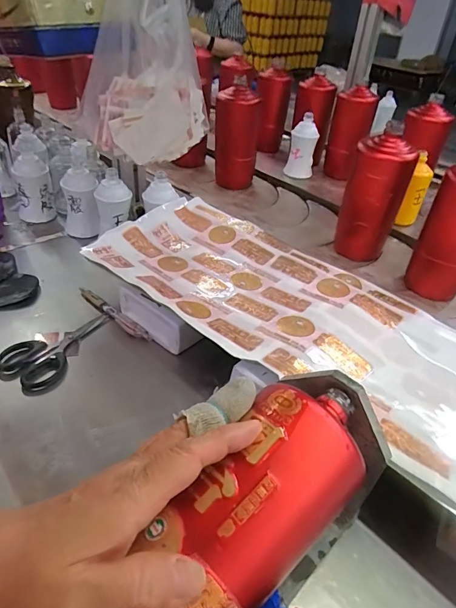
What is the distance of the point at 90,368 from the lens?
45.9 centimetres

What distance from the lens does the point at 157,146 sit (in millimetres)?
581

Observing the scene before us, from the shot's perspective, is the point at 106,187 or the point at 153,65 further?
the point at 106,187

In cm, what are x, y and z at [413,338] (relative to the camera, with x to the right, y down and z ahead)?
(20.6, 3.9, 44.5)

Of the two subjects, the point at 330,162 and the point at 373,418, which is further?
the point at 330,162

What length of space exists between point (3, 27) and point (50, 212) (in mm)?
281

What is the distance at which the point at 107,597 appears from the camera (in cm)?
16.8

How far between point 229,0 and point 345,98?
4.237 ft

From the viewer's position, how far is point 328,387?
288mm

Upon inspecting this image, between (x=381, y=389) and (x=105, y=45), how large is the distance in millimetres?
503

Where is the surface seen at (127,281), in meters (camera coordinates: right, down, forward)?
(-0.119, -0.027, 0.472)

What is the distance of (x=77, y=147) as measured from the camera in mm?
711

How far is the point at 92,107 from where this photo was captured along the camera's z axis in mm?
517

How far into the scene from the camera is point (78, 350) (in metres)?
0.460

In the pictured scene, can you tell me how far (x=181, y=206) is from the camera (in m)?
0.619

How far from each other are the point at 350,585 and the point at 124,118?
555mm

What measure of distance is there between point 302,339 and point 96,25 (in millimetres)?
428

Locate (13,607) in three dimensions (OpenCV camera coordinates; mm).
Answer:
(-91, 128, 169)

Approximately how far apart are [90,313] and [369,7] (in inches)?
36.21

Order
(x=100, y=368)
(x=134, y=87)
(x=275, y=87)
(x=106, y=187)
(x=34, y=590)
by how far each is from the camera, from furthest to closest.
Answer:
(x=275, y=87)
(x=106, y=187)
(x=134, y=87)
(x=100, y=368)
(x=34, y=590)

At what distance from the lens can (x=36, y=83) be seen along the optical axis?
1124 millimetres

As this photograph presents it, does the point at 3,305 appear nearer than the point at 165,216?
Yes

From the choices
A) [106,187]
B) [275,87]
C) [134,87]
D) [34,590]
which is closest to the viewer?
[34,590]
